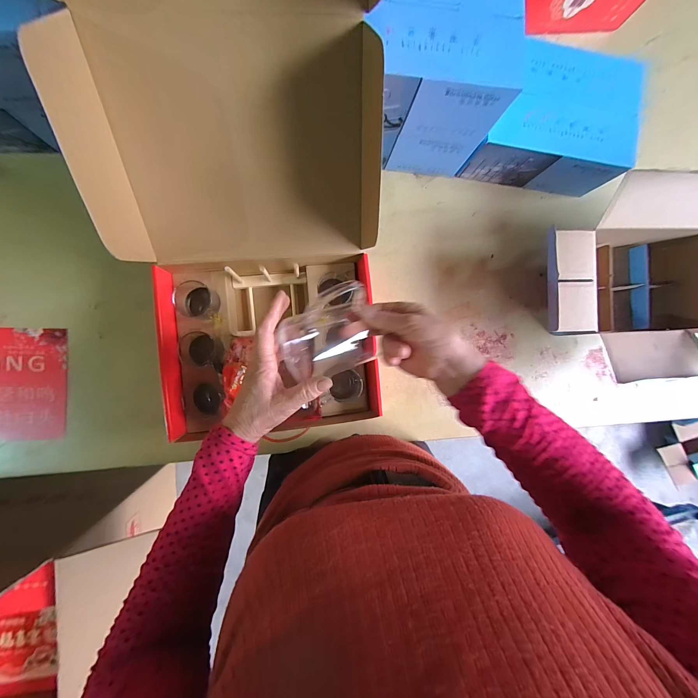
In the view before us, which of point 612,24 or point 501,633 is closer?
point 501,633

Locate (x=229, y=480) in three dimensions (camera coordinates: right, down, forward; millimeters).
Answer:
(-123, 135, 311)

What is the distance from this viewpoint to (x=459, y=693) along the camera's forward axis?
0.146 metres

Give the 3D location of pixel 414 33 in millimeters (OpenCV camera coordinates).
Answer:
(86, -412, 396)

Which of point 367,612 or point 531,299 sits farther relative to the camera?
point 531,299

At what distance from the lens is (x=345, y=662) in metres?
0.164

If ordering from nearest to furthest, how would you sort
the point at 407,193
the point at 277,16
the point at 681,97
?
the point at 277,16, the point at 407,193, the point at 681,97

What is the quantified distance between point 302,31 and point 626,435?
1.915 metres

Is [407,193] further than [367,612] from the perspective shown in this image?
Yes

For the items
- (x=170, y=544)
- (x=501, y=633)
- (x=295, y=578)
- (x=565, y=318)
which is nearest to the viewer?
(x=501, y=633)

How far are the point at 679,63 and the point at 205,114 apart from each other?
1078mm

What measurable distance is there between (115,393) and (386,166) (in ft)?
2.297

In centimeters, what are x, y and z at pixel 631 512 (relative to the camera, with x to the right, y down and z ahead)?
(26.5, 15.3, 28.3)

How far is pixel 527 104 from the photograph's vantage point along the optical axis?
537 mm

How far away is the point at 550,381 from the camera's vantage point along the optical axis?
67.6cm

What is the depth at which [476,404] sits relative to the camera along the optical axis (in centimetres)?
31.4

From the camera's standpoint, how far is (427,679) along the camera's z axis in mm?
152

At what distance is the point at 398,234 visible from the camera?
0.635 m

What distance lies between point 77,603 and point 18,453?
370mm

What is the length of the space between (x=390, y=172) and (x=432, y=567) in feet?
2.188

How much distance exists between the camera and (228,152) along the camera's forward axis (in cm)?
41.5

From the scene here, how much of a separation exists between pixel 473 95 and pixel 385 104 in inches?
4.85

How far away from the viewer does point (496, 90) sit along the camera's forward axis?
42.5 cm
